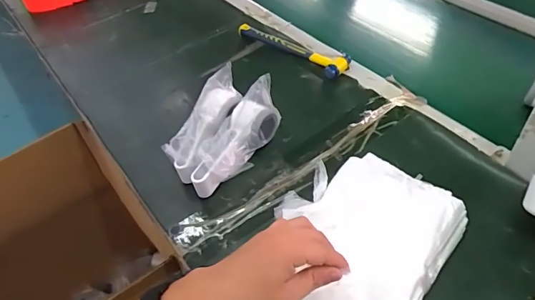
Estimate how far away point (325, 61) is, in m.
0.762
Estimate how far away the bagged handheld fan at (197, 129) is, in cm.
60.2
